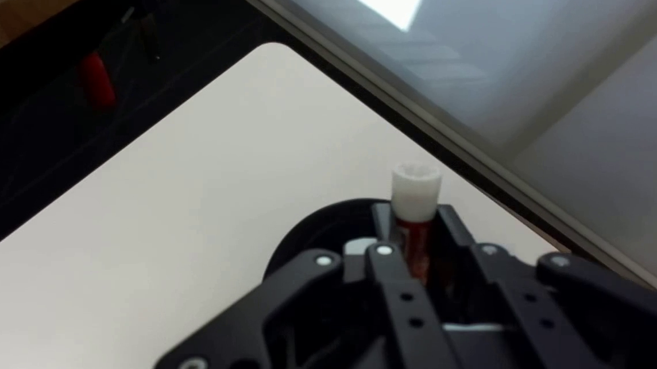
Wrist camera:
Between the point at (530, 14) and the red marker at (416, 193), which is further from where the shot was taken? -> The point at (530, 14).
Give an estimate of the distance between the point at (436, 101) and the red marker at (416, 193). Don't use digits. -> Forty-three inches.
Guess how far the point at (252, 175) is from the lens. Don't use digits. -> Eleven inches.
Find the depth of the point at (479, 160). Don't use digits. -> Forty-eight inches.
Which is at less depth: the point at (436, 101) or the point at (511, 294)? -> The point at (511, 294).
